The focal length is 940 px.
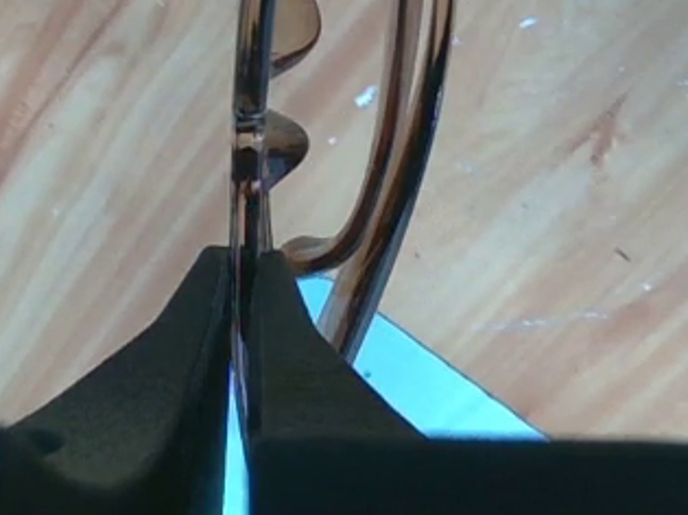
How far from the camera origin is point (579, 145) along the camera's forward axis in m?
0.273

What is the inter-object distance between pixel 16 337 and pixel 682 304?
0.696ft

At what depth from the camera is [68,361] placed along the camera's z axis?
29.0 cm

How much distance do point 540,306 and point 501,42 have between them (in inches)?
3.76

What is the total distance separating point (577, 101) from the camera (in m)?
0.264

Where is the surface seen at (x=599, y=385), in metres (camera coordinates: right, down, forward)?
(0.087, 0.043, 0.334)

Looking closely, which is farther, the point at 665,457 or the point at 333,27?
the point at 333,27

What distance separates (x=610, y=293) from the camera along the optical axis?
1.015ft

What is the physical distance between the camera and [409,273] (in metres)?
0.291

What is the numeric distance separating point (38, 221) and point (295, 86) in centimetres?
8.2

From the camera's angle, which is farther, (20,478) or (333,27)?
(333,27)

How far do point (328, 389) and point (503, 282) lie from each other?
21.3 centimetres

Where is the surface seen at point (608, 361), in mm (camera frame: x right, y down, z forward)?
(88, 34, 328)

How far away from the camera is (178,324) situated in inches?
4.42

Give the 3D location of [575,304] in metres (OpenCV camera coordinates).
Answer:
(0.074, 0.014, 0.310)

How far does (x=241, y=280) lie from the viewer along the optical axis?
0.436 feet

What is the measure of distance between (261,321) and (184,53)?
14.0cm

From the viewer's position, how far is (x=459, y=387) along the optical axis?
1.061 feet

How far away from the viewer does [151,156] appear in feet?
0.826

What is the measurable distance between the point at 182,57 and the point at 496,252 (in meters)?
0.115
